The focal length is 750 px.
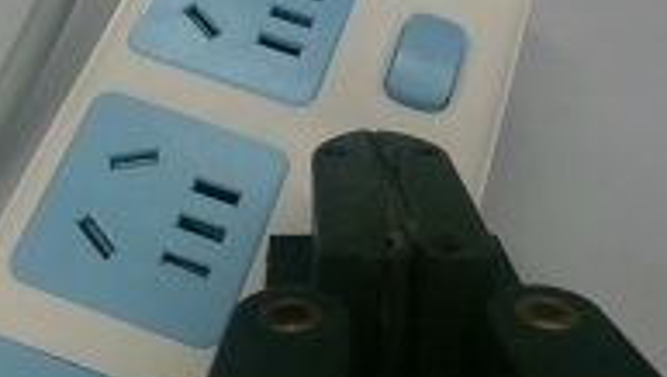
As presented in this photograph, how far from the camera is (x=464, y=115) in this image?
0.128 meters

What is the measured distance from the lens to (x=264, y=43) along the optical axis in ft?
0.423

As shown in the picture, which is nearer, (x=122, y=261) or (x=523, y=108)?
(x=122, y=261)

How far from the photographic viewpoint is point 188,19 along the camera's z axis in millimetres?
130

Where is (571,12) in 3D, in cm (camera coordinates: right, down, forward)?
(5.5, -4.1, 17.5)

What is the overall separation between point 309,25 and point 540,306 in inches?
2.94

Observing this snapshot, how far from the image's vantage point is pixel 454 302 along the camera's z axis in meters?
0.075

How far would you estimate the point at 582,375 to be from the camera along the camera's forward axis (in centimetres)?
6.4

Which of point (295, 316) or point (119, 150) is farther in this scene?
point (119, 150)

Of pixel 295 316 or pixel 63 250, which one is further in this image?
pixel 63 250

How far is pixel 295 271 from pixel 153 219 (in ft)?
0.122

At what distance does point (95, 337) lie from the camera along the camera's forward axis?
0.107m

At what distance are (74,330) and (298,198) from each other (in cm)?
3.9

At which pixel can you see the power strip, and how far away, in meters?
[267, 84], 0.126 meters

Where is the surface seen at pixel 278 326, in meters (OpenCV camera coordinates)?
(-0.005, 0.013, 0.070)

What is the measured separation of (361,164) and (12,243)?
57 mm

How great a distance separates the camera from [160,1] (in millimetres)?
130

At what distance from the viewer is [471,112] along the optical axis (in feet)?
0.422
